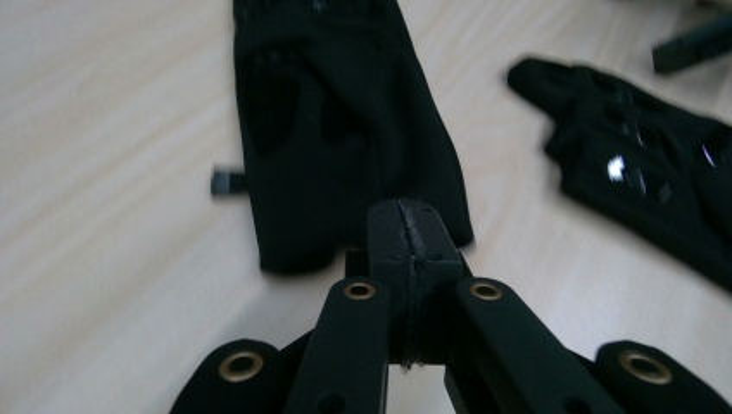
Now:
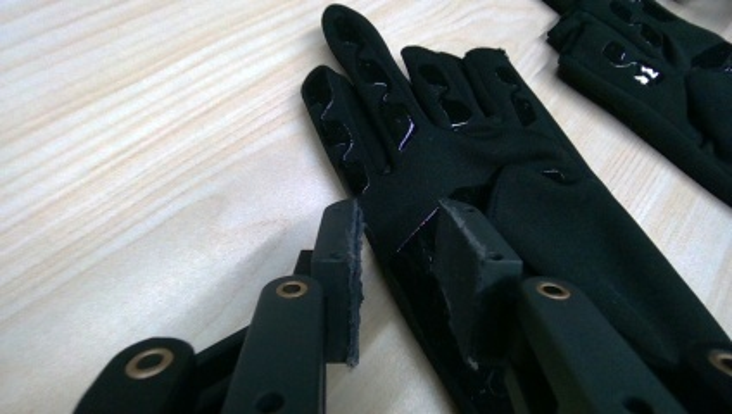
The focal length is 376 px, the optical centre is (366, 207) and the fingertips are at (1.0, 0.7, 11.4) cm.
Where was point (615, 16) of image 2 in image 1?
[609, 122]
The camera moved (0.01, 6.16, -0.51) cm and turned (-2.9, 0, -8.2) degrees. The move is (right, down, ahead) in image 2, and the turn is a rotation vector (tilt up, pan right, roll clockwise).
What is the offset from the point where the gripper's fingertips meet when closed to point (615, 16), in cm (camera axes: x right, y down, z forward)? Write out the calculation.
Same point in image 1: (609, 122)
Lens distortion: small
With the camera's turn undone = (609, 122) rotated by (2.9, 0, 8.2) degrees = (623, 138)
Shift in y = 138 - 16 = 122 px
Pixels from centre = 138 - 207 = -69 px
Depth = (focal length × move down - pixels from centre × move ahead) / shift = (376 × 6.16 - (-69) × (-0.51)) / 122 = (2316.16 - 35.19) / 122 = 2280.97 / 122 = 18.7 cm
Right of the camera ≈ 12.5 cm
Down from the camera ≈ -9.6 cm
Offset = (right, down, depth) - fingertips = (12.5, -9.6, 18.7) - (1.0, 0.7, 11.4) = (11.5, -10.3, 7.3) cm
Would closing now pinch that exact spot? no
